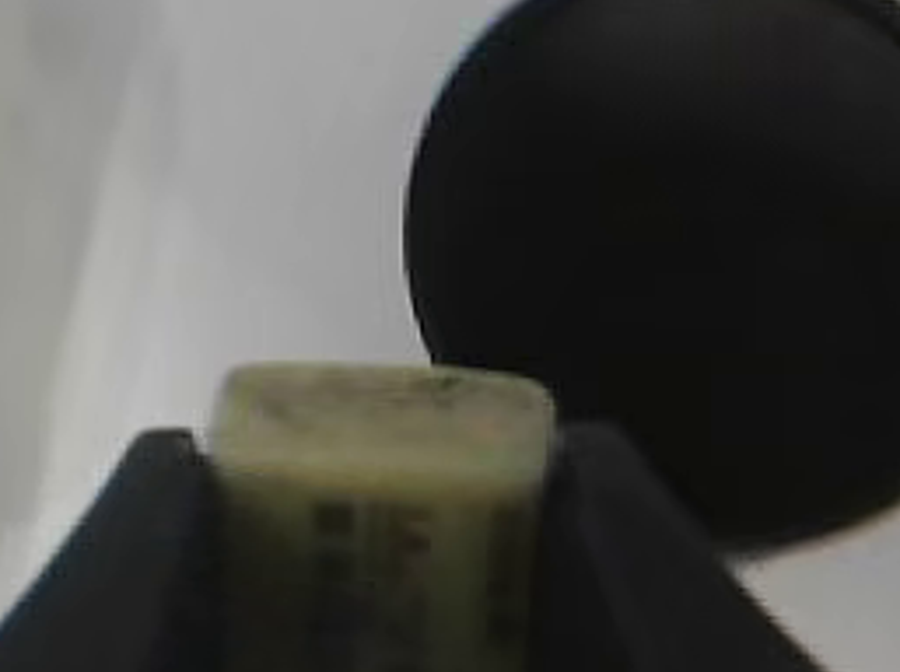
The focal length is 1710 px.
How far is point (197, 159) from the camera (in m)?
0.352
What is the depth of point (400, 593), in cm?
10.7
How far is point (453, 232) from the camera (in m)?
0.241
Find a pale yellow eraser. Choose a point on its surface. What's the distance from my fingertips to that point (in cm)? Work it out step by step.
Where the fingertips would meet: pixel (364, 476), depth ≈ 12.1 cm
Pale yellow eraser: pixel (379, 484), depth ≈ 10.5 cm
Forward = object depth - fingertip depth = 10.5 - 12.1 = -1.6 cm
Right of the fingertips ≈ 0.1 cm
Down from the fingertips ≈ -0.3 cm
Straight-line distance = √(forward² + right² + down²) = √((-1.6)² + 0.1² + (-0.3)²) = 1.6 cm
